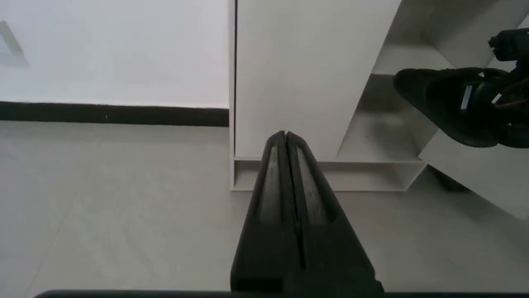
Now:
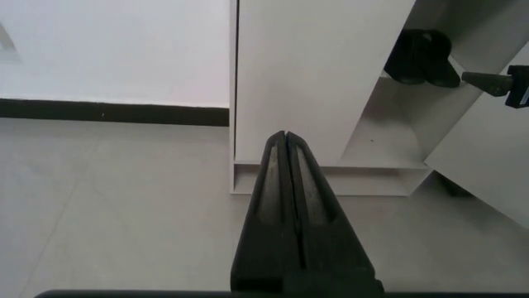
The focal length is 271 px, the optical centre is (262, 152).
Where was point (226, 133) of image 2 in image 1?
[227, 133]
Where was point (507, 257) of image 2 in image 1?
[501, 249]
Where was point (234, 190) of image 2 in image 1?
[234, 187]
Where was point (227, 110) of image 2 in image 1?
[227, 110]
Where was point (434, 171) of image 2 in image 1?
[428, 166]
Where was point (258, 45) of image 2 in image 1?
[256, 42]
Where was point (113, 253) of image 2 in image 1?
[117, 249]
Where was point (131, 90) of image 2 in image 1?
[133, 92]
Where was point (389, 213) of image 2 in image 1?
[386, 208]
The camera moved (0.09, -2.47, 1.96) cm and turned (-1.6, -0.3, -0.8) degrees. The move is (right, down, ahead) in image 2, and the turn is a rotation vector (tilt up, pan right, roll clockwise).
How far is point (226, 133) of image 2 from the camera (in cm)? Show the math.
Same point in image 1: (227, 133)
Lens distortion: small
With the camera's turn undone = (227, 133) rotated by (1.6, 0.3, 0.8) degrees = (229, 125)
Shift in y = 125 - 133 = -8 px, too small to triangulate
Depth by eye: about 76.9 cm
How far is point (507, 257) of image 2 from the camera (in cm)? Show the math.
Same point in image 1: (501, 249)
Lens distortion: small
With the camera's turn undone = (501, 249) rotated by (1.6, 0.3, 0.8) degrees = (500, 244)
Shift in y = 244 - 257 = -13 px
Pixels from centre = 244 - 152 = 92 px
Depth = (focal length * move down - pixels from centre * move ahead) / shift = (271 * (-2.47) - 92 * 1.96) / (-13) = (-669.37 - 180.32) / (-13) = -849.69 / (-13) = 65.4 cm
